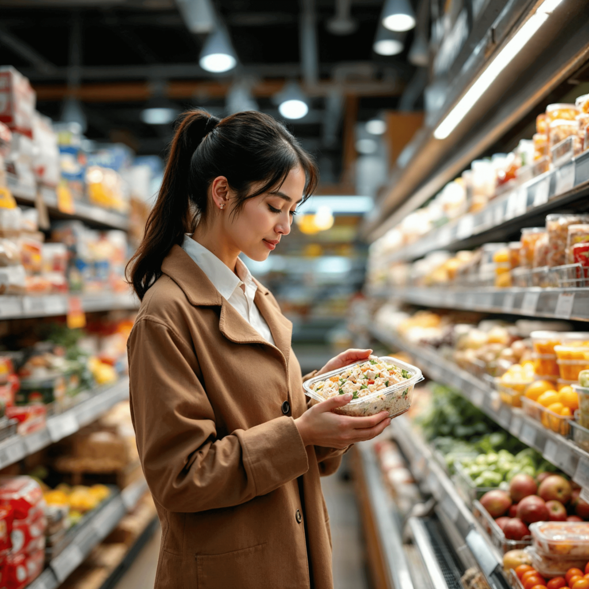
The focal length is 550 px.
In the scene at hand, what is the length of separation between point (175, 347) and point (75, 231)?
2.16 m

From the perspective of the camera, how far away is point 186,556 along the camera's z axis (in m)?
1.29

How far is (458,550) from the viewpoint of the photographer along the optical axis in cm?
192

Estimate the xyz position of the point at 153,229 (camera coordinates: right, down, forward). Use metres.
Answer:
(-0.38, -0.18, 1.49)

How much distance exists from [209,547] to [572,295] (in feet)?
3.64

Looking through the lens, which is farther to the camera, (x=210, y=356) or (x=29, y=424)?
(x=29, y=424)

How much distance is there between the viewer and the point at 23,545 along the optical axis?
6.77 ft

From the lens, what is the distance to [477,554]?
170cm

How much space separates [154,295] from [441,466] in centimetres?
176

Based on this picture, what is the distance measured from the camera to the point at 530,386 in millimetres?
1734

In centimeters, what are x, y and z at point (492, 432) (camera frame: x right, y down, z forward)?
(100, 69, 277)

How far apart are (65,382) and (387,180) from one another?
326cm

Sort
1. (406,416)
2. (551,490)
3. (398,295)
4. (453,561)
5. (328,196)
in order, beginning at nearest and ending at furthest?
(551,490) < (453,561) < (406,416) < (398,295) < (328,196)

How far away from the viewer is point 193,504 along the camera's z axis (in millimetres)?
1217

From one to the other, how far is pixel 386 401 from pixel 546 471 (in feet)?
3.11

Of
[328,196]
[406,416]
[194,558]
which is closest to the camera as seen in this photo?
[194,558]

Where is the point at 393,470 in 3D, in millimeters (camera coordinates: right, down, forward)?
(634, 1127, 3504)

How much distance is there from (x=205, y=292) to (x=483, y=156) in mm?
2336

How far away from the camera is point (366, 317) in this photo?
7.12 meters

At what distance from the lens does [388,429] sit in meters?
4.50

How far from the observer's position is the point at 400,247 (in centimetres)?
495

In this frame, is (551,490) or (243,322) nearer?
(243,322)

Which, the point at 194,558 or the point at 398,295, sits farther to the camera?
the point at 398,295
